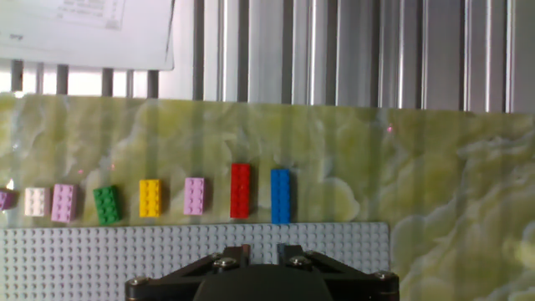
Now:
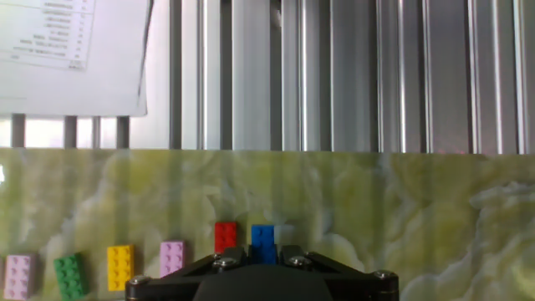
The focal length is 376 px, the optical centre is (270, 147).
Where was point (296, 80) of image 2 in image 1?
[305, 41]
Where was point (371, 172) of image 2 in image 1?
[370, 125]
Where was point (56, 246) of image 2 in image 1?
[95, 179]
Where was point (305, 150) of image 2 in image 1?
[312, 104]
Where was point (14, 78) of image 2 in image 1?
[59, 33]
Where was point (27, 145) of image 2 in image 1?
[69, 93]
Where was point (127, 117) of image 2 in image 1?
[156, 71]
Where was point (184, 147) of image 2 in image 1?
[205, 99]
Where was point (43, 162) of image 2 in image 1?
[84, 107]
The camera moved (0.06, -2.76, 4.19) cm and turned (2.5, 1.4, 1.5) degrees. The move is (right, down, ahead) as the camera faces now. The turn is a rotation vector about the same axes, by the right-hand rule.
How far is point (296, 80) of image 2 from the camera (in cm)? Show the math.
Match in image 1: (305, 41)
Lens distortion: small
Without the rotation = (305, 41) rotated by (-2.5, -1.4, -1.5) degrees = (293, 58)
Disparity in y = 58 − 80 = -22 px
Pixels from centre = 58 − 147 = -89 px
Depth = (focal length × move down − pixels from centre × move ahead) ÷ disparity = (376 × (-2.76) − (-89) × 4.19) ÷ (-22) = (-1037.76 − (-372.91)) ÷ (-22) = -664.85 ÷ (-22) = 30.2 cm
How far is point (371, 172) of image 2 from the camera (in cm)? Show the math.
Match in image 1: (370, 125)
Lens distortion: small
Without the rotation = (370, 125) rotated by (-2.5, -1.4, -1.5) degrees = (360, 139)
Disparity in y = 139 − 172 = -33 px
Pixels from centre = 139 − 147 = -8 px
Depth = (focal length × move down − pixels from centre × move ahead) ÷ disparity = (376 × (-2.76) − (-8) × 4.19) ÷ (-33) = (-1037.76 − (-33.52)) ÷ (-33) = -1004.24 ÷ (-33) = 30.4 cm
